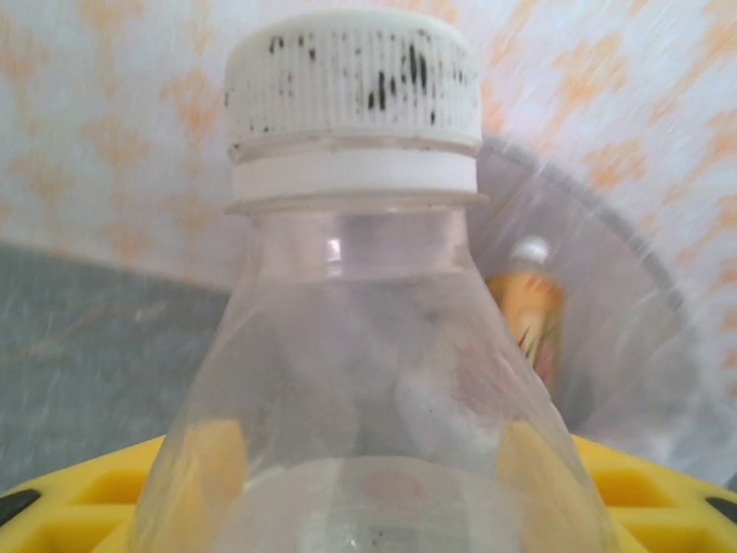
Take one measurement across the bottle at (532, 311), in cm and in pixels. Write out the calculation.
True size ≈ 12.1 cm
Edges: (512, 248), (555, 382)
Size in pixels = √((555 − 512)² + (382 − 248)²) = 141 px
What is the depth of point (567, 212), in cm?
37.0
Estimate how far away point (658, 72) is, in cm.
33.4
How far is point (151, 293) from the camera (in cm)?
50.1
